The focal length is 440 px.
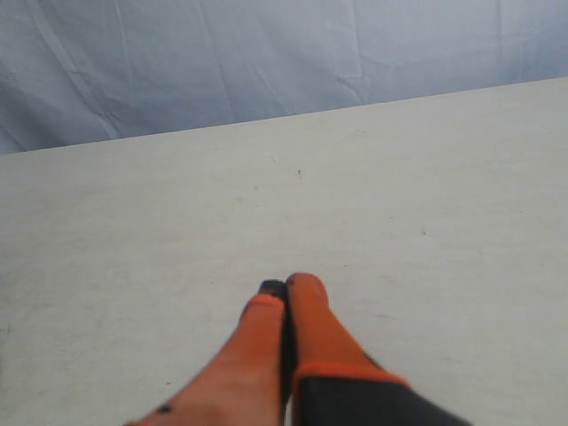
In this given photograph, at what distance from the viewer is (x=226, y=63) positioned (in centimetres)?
77.1

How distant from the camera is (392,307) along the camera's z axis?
33.9 centimetres

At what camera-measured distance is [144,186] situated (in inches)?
22.77

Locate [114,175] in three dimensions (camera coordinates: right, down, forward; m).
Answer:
(-0.240, -0.028, 0.625)

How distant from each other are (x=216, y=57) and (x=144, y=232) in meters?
0.400

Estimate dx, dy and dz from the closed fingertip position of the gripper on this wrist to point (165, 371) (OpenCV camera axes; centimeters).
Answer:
(-9.0, 9.8, 20.9)

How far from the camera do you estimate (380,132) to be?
586 millimetres

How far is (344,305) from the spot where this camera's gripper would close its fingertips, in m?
0.240

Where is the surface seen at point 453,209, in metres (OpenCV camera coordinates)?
(0.164, 0.014, 0.424)

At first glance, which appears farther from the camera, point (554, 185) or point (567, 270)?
point (554, 185)

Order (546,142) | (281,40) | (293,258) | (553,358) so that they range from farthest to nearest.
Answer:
(281,40)
(546,142)
(293,258)
(553,358)

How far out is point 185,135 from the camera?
2.300ft

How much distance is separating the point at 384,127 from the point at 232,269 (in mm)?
310

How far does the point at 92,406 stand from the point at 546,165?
467 millimetres

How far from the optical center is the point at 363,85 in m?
0.759

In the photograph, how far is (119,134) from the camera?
0.894 meters

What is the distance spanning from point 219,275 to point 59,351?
0.471 feet

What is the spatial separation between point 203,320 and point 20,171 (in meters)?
0.502

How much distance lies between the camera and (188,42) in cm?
76.1

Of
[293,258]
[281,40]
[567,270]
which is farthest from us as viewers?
[281,40]

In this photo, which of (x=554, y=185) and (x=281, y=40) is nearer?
(x=554, y=185)

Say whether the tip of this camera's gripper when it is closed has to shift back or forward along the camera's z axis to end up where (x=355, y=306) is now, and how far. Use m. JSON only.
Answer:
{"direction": "forward", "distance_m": 0.227}

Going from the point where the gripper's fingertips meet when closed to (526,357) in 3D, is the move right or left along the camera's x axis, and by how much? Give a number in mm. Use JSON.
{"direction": "right", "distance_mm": 157}

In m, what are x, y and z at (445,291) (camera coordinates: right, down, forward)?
(0.126, 0.076, 0.343)

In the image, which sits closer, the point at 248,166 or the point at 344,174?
the point at 344,174

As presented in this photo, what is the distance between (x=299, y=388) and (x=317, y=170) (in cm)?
44.9

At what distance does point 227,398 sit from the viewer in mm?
65
